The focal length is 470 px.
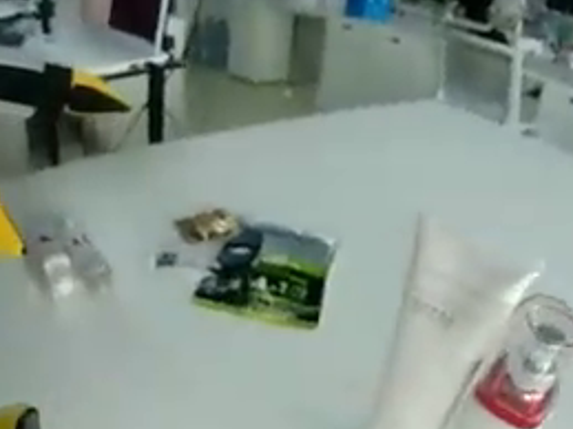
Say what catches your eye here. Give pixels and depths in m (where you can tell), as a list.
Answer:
- clear bottle [505,423]
- white tube [430,339]: 0.215 m

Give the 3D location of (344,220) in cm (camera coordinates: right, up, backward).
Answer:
(7.1, -0.7, -57.5)

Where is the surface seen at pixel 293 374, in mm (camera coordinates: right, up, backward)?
(4, -126, -353)

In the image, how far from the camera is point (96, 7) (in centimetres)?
80.2

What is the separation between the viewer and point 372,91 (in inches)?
109.15

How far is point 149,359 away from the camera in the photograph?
1.149 ft

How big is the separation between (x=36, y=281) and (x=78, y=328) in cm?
8.5

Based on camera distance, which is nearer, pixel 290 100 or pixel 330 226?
pixel 330 226

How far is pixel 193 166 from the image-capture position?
669 millimetres

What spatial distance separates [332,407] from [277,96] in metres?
3.328

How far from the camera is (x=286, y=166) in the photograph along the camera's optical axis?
2.300 ft

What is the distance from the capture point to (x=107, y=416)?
29.6 cm

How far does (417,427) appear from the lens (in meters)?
0.234

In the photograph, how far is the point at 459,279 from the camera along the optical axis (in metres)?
0.200

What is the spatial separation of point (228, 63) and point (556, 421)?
12.793ft

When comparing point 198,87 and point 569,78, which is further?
point 198,87

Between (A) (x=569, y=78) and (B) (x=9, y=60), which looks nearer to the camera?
(B) (x=9, y=60)

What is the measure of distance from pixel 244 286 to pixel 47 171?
1.229 feet
